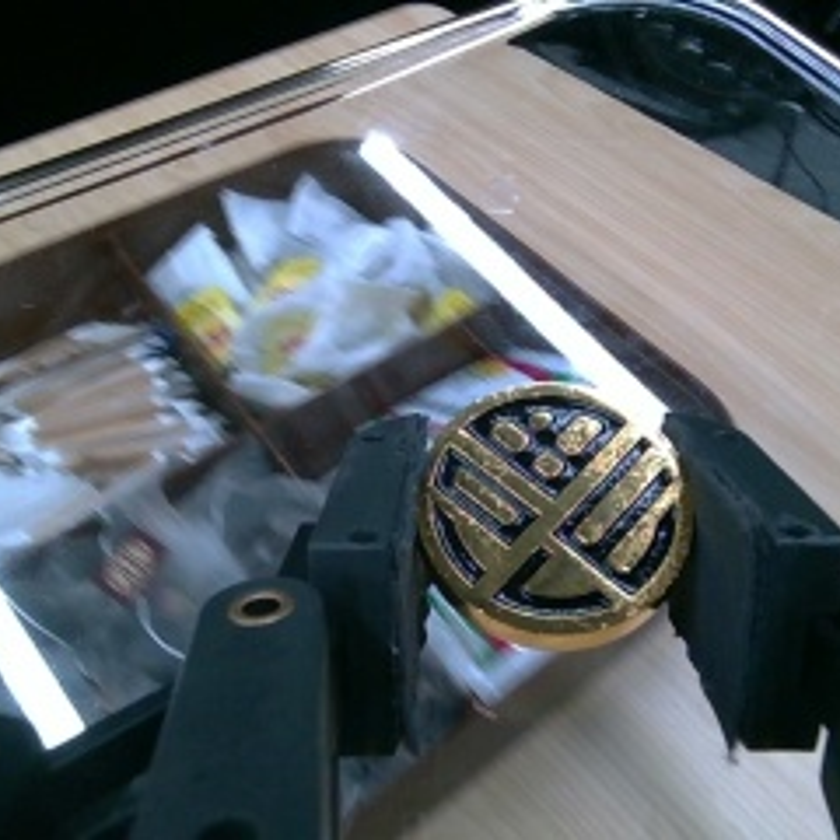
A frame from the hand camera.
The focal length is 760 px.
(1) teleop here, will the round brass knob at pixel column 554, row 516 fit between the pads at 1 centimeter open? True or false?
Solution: false
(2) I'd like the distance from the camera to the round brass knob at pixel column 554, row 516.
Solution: 9.1 centimeters
